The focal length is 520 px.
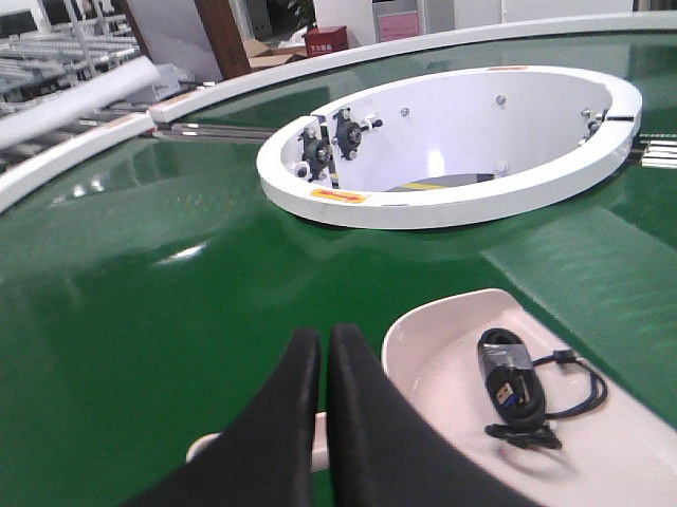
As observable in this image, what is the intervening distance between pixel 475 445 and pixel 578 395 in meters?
0.08

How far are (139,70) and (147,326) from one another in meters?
1.35

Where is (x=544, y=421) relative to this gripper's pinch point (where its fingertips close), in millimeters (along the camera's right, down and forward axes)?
(140, 92, 214)

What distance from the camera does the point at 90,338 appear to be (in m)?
0.55

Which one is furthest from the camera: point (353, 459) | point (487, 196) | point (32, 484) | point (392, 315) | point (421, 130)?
point (421, 130)

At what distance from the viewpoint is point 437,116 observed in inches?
43.87

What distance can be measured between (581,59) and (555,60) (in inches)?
2.10

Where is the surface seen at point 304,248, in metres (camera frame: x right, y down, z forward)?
(-0.023, 0.023, 0.630)

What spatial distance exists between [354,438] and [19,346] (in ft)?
1.95

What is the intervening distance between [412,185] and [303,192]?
534 millimetres

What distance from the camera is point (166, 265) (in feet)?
2.17

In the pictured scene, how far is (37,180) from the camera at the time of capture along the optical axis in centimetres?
104.1

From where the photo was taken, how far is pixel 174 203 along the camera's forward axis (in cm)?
84.2

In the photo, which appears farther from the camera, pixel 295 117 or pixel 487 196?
pixel 295 117

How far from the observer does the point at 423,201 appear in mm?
602

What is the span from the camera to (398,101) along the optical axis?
1.10 metres

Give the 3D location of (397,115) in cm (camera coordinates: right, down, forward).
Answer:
(15.6, -24.3, 111.1)

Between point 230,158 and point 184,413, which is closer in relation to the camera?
point 184,413

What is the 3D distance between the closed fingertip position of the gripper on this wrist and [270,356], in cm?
36.6

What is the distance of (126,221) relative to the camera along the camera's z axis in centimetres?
81.6

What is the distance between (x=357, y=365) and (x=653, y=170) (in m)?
0.68

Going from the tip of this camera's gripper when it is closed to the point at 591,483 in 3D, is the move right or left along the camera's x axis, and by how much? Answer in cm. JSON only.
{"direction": "right", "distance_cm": 16.0}

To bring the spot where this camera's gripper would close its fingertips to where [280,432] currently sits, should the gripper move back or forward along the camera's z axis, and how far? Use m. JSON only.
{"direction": "back", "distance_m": 0.046}

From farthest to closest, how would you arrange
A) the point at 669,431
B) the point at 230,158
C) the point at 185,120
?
the point at 185,120 → the point at 230,158 → the point at 669,431

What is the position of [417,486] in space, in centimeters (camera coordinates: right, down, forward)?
(1.1, 3.0, 6.2)

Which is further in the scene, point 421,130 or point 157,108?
point 157,108

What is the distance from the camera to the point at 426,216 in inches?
23.61
